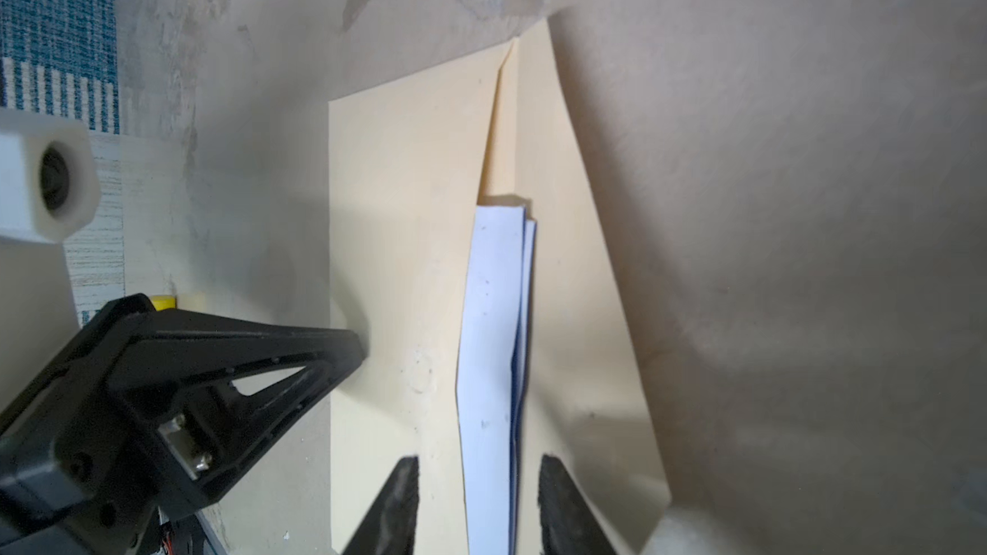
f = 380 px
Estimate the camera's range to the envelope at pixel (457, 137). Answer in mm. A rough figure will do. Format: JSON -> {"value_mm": 137}
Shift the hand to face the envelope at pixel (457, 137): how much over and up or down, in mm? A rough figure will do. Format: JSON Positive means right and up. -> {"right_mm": -6, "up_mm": 65}
